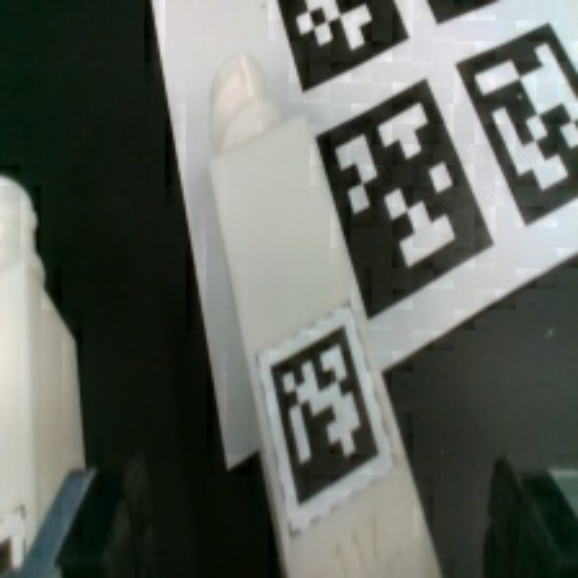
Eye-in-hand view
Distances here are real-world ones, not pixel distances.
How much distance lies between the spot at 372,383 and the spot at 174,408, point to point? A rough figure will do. 6cm
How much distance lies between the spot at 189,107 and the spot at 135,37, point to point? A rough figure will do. 3cm
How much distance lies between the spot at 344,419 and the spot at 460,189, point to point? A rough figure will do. 8cm
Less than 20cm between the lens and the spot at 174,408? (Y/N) Y
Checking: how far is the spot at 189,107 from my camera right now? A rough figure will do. 16cm
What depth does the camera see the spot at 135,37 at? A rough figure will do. 18cm
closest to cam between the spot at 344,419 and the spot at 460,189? The spot at 344,419
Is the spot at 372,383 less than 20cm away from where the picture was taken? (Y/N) Y
